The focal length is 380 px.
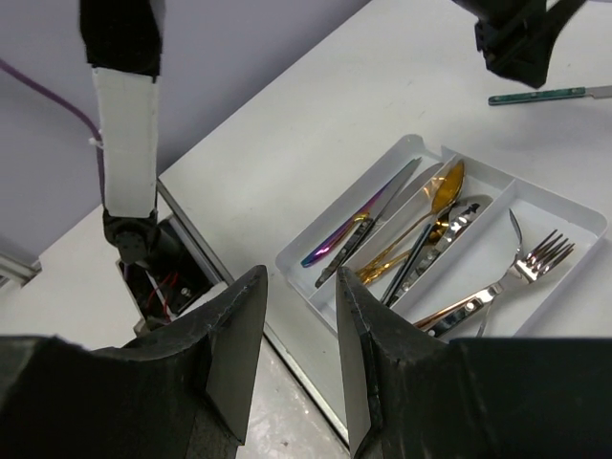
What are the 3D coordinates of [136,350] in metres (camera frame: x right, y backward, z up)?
(-0.032, -0.067, -0.022)

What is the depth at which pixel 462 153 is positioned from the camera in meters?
0.466

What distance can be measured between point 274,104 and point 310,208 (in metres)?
0.301

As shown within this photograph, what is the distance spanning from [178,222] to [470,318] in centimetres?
49.2

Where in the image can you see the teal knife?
(535,96)

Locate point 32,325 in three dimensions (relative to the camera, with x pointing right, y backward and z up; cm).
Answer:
(-49.0, -64.5, -17.2)

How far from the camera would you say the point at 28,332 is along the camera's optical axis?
64.0 centimetres

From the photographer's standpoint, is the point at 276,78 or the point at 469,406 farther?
the point at 276,78

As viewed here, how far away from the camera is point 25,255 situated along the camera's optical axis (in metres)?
0.737

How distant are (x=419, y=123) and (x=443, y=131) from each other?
0.043 metres

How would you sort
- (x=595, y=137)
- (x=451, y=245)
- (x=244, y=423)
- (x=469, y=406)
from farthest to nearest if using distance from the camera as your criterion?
(x=595, y=137) → (x=451, y=245) → (x=244, y=423) → (x=469, y=406)

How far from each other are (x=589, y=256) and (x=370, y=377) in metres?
0.397

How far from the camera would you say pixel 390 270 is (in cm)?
44.6

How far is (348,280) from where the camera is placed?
123mm

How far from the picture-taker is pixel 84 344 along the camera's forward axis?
1.896 feet

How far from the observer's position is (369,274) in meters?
0.444

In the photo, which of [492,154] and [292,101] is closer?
[492,154]

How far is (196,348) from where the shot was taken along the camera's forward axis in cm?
7.0
